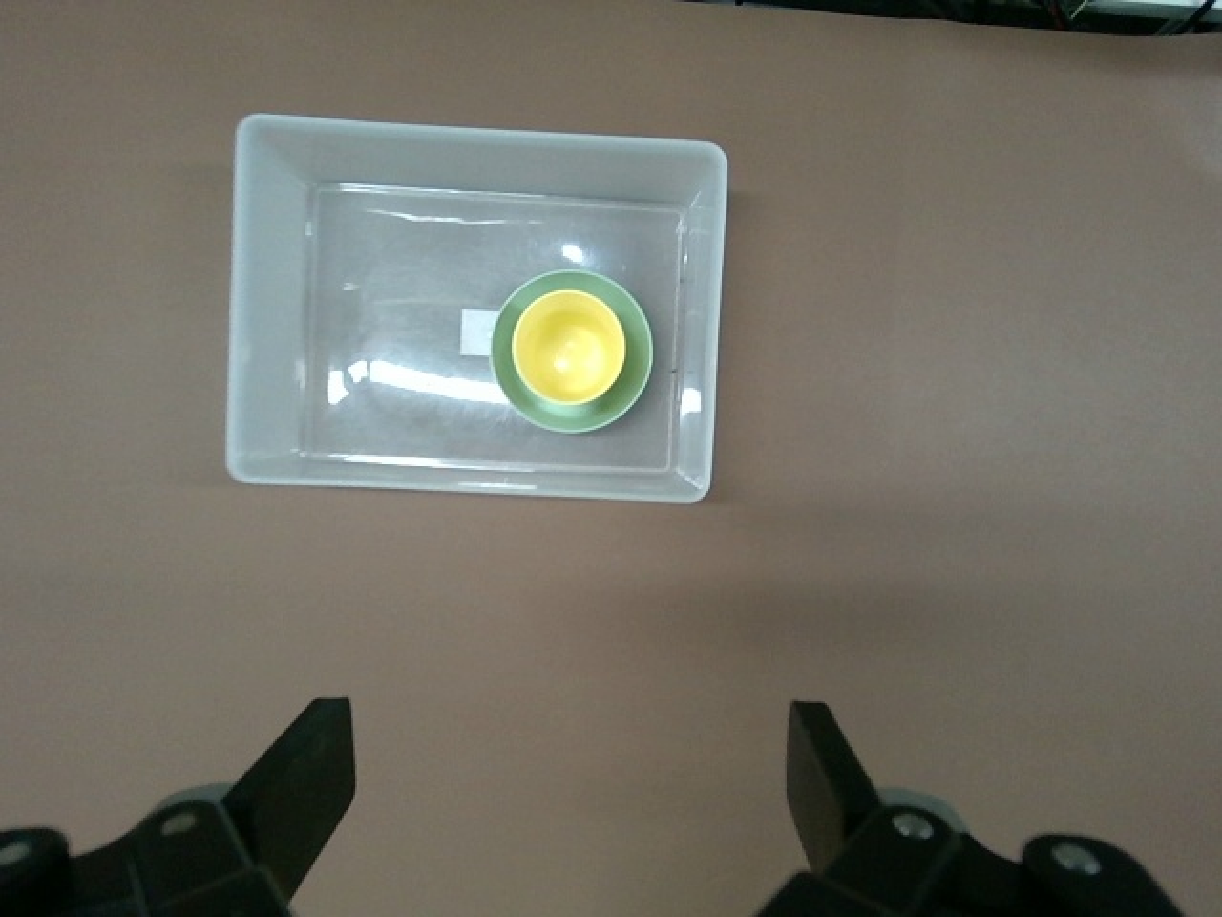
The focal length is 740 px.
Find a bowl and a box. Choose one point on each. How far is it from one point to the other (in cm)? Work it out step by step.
Bowl: at (632, 390), depth ≈ 55.4 cm
Box: at (268, 308), depth ≈ 51.7 cm
Difference in the image plane ≈ 26.3 cm
Depth difference = 55.4 - 51.7 = 3.7 cm
Straight-line distance = √(difference in the image plane² + depth difference²) = √(26.3² + 3.7²) = 26.6 cm
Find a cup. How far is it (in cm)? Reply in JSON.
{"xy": [569, 350], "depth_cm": 54.5}
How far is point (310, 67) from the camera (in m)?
0.57
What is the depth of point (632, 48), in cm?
57.9
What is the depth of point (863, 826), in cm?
10.8
